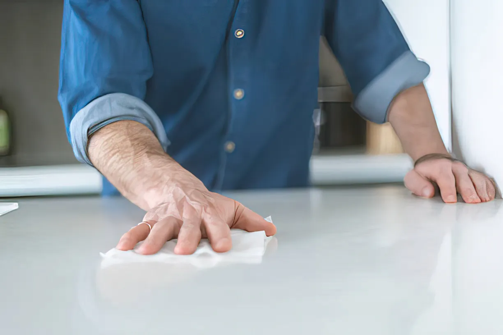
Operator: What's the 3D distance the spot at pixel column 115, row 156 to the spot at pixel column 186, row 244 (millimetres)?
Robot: They're about 329 millimetres apart.
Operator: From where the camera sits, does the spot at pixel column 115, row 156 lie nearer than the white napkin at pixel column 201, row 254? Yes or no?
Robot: no
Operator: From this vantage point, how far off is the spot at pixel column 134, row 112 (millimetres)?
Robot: Around 1216 millimetres.
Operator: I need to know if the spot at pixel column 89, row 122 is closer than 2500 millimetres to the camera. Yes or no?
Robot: yes
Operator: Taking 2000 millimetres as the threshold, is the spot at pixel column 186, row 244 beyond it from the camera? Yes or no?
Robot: no
